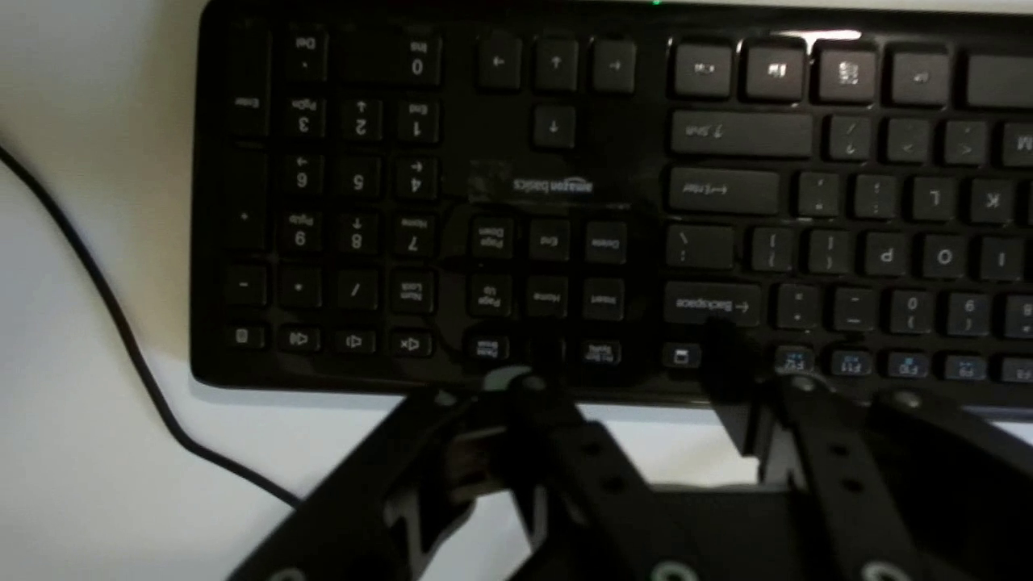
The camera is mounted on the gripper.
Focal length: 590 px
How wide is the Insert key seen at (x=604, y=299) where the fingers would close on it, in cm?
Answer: 1.4
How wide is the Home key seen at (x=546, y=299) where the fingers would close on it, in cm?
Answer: 1.4
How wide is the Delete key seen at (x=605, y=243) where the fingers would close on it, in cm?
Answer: 1.3
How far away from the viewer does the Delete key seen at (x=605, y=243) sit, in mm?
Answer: 199
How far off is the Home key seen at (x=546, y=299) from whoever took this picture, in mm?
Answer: 200
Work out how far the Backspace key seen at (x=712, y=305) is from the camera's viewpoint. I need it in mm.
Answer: 199
